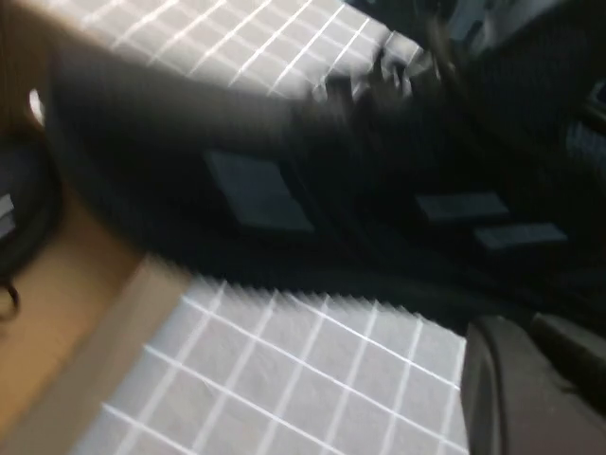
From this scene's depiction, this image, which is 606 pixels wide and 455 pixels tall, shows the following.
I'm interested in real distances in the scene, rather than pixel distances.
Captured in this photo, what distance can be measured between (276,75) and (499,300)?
48.9 cm

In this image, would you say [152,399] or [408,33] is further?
[408,33]

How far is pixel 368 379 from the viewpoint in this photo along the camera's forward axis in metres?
0.439

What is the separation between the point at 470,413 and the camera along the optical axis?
4.29 inches

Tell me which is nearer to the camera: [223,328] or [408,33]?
[223,328]

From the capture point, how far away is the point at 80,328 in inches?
15.51

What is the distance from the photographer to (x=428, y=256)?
0.686 feet

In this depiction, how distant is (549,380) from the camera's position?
0.250ft

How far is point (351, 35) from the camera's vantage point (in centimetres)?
74.2

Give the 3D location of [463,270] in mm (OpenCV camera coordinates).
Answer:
(60, 11, 210)

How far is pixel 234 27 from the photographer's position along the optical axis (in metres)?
0.675

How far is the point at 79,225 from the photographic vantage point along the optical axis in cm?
44.0

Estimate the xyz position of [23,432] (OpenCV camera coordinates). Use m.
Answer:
(-0.117, 0.081, 0.244)

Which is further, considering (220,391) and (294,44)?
(294,44)

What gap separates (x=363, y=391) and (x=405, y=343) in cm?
6.2

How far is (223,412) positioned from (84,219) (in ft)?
0.602

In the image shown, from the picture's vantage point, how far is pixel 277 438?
39.2 centimetres

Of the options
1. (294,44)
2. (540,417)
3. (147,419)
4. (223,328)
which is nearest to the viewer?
(540,417)

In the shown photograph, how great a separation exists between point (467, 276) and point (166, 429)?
24.7 cm

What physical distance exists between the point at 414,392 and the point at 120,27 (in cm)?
47.1

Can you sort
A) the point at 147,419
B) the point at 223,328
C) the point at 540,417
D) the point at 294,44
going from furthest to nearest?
1. the point at 294,44
2. the point at 223,328
3. the point at 147,419
4. the point at 540,417

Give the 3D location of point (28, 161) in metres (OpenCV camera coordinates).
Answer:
(-0.183, -0.053, 0.392)

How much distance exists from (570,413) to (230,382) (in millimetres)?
361
